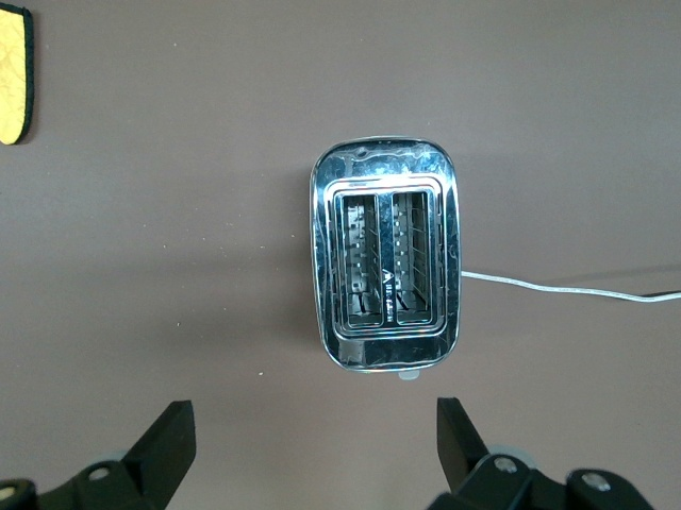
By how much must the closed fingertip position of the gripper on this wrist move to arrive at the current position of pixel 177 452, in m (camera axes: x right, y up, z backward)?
(-0.045, -0.006, 0.027)

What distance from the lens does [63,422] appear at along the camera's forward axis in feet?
2.085

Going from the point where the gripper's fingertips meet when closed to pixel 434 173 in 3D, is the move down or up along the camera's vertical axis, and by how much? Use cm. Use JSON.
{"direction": "up", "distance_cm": 14.3}

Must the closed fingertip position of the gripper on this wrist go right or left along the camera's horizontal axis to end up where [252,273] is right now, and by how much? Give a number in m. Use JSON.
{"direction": "left", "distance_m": 0.122}

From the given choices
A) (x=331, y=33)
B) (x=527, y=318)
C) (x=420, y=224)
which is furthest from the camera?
(x=527, y=318)

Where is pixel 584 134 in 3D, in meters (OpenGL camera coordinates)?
(0.345, 0.175, -0.582)

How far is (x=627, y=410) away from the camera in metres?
0.637

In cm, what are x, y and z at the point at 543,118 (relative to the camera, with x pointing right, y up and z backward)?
(28.4, 19.6, -58.0)

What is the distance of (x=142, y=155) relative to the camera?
586mm

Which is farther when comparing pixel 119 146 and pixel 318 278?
pixel 119 146

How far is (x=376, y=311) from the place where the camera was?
0.486 m

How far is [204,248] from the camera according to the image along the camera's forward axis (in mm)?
602

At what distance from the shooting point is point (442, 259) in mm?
433

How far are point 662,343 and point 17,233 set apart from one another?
98.0 cm

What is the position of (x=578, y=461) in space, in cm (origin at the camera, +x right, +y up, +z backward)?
(37.4, -32.7, -64.9)

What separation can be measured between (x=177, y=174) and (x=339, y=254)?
1.010 feet

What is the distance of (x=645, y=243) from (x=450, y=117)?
34.5 cm

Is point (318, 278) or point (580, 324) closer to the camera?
point (318, 278)

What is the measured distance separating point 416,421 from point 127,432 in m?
0.453

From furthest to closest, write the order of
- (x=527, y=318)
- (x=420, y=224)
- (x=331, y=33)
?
(x=527, y=318) → (x=331, y=33) → (x=420, y=224)

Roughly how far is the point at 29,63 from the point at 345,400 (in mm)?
662

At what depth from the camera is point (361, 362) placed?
0.451m

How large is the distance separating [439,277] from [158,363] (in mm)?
448

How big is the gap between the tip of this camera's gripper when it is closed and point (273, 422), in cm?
52.5

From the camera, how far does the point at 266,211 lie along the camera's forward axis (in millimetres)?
597

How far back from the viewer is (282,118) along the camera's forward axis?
0.580 metres

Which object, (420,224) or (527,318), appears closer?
(420,224)
